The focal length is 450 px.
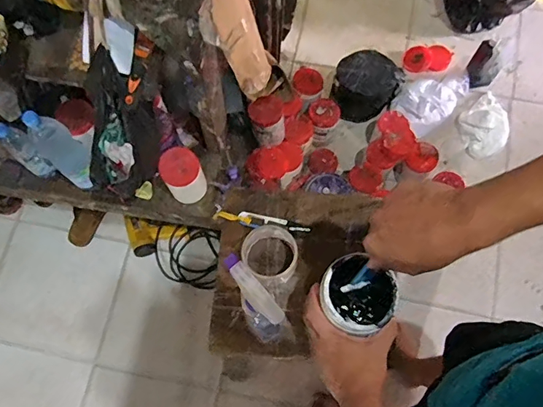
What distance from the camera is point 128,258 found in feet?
4.92

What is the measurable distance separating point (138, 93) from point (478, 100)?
4.112 ft

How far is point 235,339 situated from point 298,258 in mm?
163

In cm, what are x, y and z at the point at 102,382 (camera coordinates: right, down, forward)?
(-54.3, 57.6, 137.9)

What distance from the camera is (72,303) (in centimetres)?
145.5

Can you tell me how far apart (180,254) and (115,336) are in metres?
0.34

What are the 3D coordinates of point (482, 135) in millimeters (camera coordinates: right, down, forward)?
(722, -229, 1571)

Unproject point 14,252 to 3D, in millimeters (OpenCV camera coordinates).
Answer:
(-843, 164, 1456)

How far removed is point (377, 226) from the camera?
0.44 meters

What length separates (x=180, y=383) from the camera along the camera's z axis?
139.8 cm

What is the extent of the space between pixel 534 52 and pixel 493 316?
103.7cm

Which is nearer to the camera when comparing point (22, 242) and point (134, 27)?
point (134, 27)

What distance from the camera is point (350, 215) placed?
73.6 cm

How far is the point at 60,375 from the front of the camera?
1371mm

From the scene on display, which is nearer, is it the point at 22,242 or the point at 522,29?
the point at 22,242

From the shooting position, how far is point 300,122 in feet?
5.00

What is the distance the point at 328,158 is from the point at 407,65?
48.7cm

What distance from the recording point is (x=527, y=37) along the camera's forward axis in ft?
5.79

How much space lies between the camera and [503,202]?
14.24 inches

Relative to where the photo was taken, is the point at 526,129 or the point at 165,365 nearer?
the point at 165,365

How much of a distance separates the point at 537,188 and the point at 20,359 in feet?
4.97

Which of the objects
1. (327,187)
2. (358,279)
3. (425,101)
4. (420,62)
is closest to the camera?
(358,279)

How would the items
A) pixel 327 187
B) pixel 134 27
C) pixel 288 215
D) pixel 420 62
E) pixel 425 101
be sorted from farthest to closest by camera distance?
pixel 420 62, pixel 425 101, pixel 327 187, pixel 134 27, pixel 288 215
